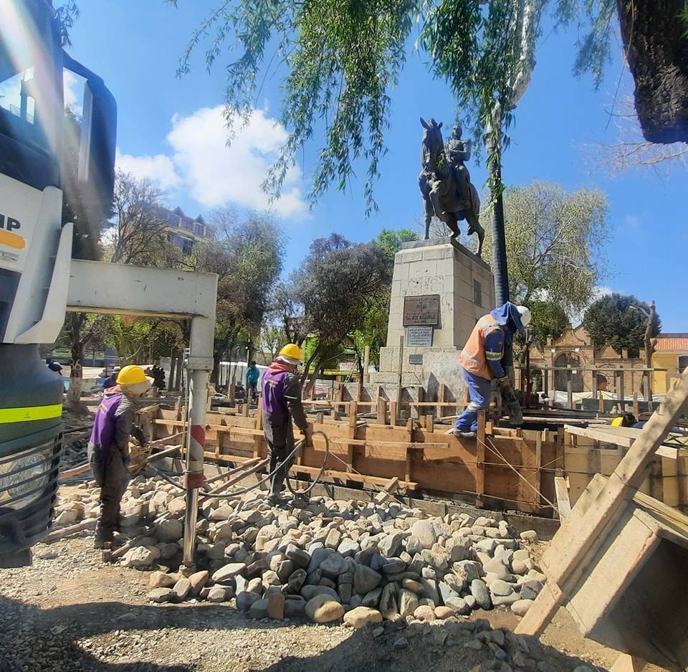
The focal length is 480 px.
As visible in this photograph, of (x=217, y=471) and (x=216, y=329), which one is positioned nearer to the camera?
(x=217, y=471)

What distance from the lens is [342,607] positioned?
11.7 feet

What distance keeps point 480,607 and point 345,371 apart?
34844 mm

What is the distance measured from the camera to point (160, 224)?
19.5 metres

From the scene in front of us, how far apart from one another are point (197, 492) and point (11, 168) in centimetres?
281

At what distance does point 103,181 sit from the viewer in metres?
3.37

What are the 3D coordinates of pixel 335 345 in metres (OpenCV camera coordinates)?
(-0.46, 0.52, 26.86)

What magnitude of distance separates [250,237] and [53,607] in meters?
23.9

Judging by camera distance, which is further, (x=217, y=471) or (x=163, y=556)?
(x=217, y=471)

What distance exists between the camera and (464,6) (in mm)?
3584

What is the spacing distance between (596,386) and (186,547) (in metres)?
15.0

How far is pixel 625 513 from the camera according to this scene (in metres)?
1.65

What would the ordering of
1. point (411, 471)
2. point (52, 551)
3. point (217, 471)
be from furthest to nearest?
point (217, 471) > point (411, 471) > point (52, 551)

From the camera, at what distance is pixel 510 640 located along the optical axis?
8.96 ft

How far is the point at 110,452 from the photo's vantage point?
469 centimetres

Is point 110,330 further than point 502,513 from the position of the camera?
Yes

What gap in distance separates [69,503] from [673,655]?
5.95 metres

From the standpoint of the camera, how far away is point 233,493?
5.32m

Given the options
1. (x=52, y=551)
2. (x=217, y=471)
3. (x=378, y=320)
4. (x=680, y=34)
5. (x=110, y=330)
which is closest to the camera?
(x=680, y=34)

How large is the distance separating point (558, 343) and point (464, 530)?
35.5 meters

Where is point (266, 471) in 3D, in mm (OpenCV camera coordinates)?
(-1142, 1989, 7070)

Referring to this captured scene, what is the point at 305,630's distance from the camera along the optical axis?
3.34 m

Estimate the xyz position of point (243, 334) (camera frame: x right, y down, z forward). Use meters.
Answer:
(-5.83, -0.08, 27.88)
